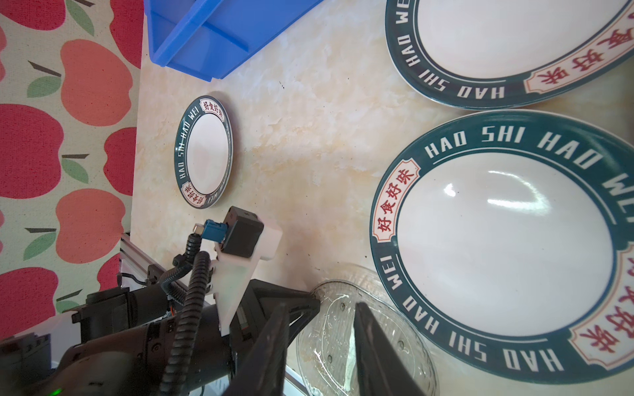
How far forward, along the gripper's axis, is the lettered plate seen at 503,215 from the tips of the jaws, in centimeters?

8.1 centimeters or so.

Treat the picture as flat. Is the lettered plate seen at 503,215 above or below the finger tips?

In the picture, the lettered plate seen at 503,215 is above the finger tips.

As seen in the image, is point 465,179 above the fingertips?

Yep.

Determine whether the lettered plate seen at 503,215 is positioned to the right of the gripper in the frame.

yep

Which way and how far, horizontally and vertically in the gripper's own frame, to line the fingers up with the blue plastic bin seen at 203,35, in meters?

Shift 0.143 meters left and 0.125 meters up.

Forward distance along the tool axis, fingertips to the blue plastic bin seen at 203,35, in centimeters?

Around 26.9 centimeters to go.

